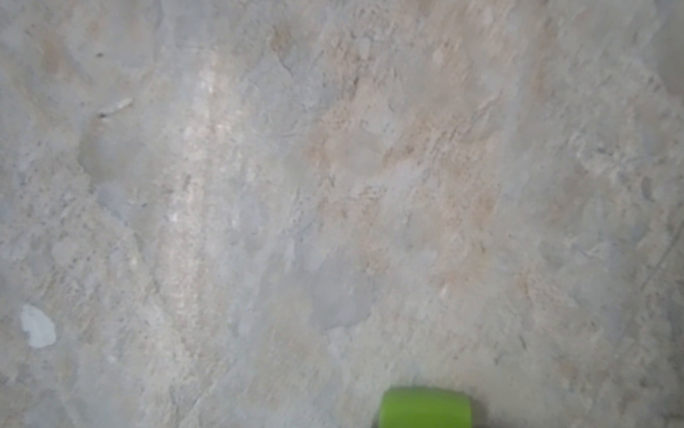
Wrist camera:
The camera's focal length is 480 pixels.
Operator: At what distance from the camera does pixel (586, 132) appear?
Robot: 3.5 in
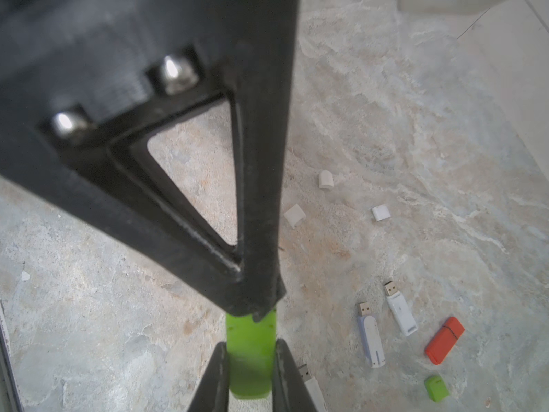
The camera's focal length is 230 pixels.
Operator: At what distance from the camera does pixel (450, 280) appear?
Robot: 12.1 in
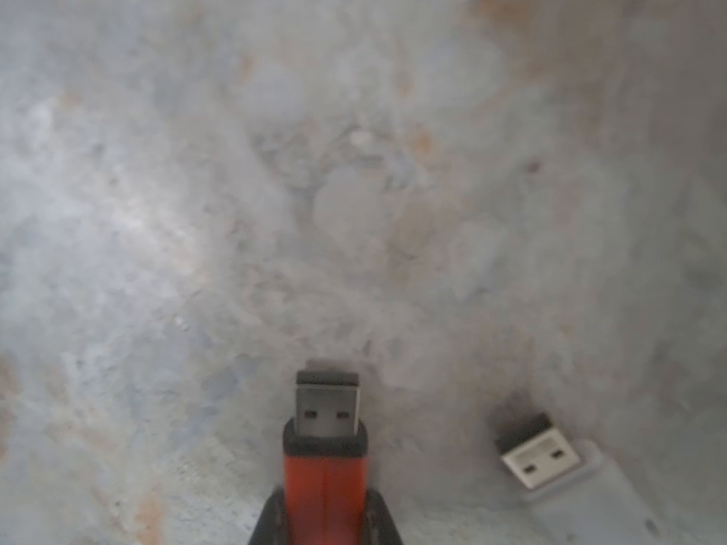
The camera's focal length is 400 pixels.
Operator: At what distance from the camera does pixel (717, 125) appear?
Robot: 2.6 in
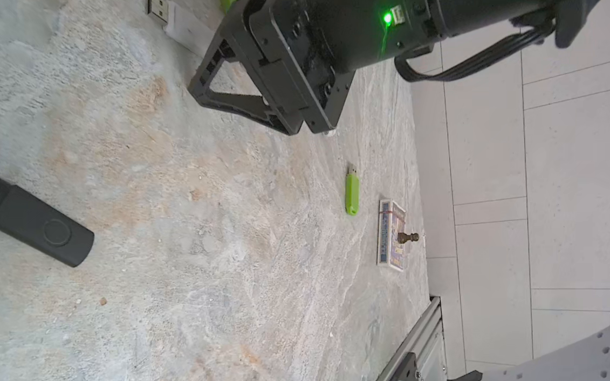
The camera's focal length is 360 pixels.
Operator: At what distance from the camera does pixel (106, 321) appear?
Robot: 7.0 in
